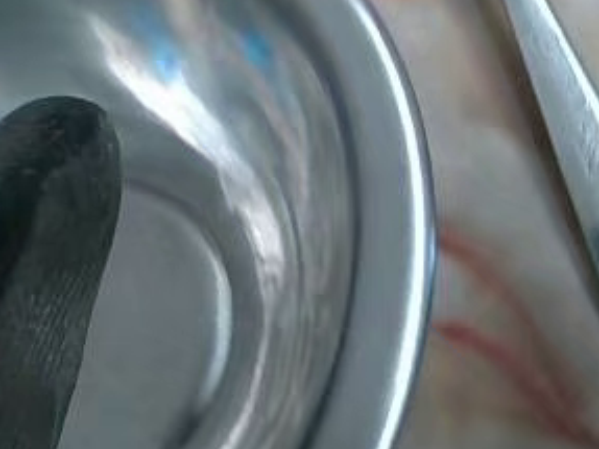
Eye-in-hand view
Q1. What is the distance between the surface at (x=485, y=42) and the surface at (x=568, y=134), measured point to point?
A1. The distance is about 0.023 meters.

Q2. Would the surface at (x=251, y=326) be farther from the viewpoint than the surface at (x=387, y=341)? Return a boolean.
A2. true

Q3. Calculate the distance from the surface at (x=195, y=42) to the surface at (x=251, y=326).
A3. Looks like 0.047 meters.

Q4. The surface at (x=485, y=42): more than 0.07 meters from the lens or not? Return a boolean.
A4. true

Q5. how far away is the surface at (x=209, y=331) from the camera in this shot
A5. The surface at (x=209, y=331) sits about 0.131 meters away.

Q6. In this picture, how far from the camera is the surface at (x=568, y=134)?
A6. Approximately 0.125 meters.

Q7. Estimate the real-world distance between the surface at (x=387, y=341) and the surface at (x=209, y=331).
A7. It comes to 0.044 meters.

